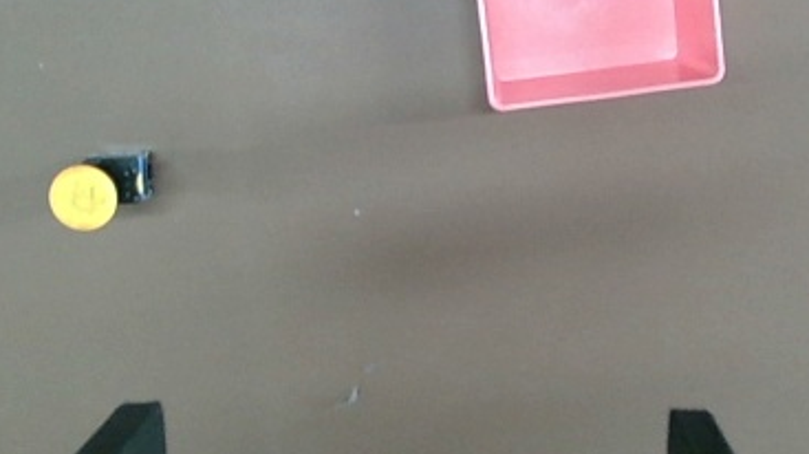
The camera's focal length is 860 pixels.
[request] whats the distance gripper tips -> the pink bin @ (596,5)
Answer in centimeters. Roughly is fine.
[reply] 44 cm
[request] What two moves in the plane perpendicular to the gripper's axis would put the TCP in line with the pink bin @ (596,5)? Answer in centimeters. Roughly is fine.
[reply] 9 cm right, 9 cm up
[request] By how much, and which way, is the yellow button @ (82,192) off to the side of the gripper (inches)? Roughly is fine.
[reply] 9 in left
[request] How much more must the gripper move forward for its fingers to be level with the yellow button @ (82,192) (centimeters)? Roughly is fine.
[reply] 33 cm
